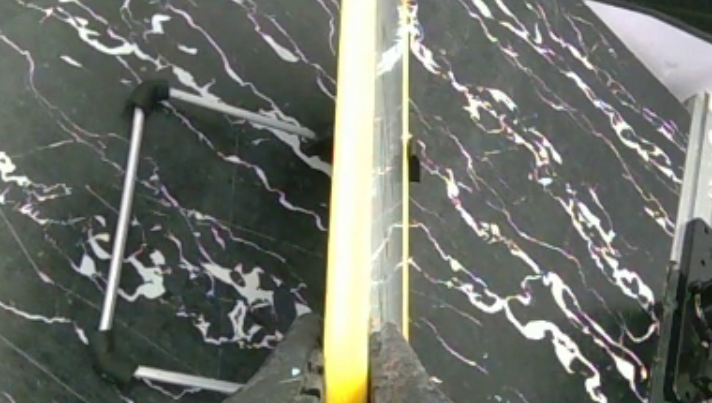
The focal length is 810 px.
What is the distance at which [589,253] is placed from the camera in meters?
0.586

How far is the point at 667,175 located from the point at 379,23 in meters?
0.626

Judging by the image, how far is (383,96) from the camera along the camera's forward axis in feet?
0.487

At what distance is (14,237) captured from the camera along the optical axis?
13.31 inches

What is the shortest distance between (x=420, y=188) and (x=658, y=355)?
8.98 inches

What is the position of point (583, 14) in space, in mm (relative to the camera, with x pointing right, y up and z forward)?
(211, 173, 758)

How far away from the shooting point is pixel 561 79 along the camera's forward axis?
675 mm

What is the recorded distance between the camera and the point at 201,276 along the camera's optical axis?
0.384 metres

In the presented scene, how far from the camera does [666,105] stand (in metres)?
0.774

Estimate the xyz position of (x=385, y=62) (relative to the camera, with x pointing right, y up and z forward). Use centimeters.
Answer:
(0.6, 2.6, 15.3)

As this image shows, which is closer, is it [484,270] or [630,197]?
[484,270]

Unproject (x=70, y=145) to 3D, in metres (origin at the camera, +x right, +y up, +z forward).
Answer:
(-0.132, 0.026, 0.375)

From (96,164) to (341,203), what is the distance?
0.913 feet

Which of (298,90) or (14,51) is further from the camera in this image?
(298,90)

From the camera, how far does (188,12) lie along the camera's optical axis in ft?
1.499

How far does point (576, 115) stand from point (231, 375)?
40.7 cm

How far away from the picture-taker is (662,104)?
773 millimetres

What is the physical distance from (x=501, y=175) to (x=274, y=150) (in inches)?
7.29

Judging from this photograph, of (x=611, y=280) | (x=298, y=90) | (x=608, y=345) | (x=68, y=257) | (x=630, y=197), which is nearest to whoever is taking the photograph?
(x=68, y=257)

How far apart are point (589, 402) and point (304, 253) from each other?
0.220 meters

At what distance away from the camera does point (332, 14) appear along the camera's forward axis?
0.534m

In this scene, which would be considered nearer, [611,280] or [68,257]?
[68,257]

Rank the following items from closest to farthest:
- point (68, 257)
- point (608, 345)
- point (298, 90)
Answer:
1. point (68, 257)
2. point (298, 90)
3. point (608, 345)
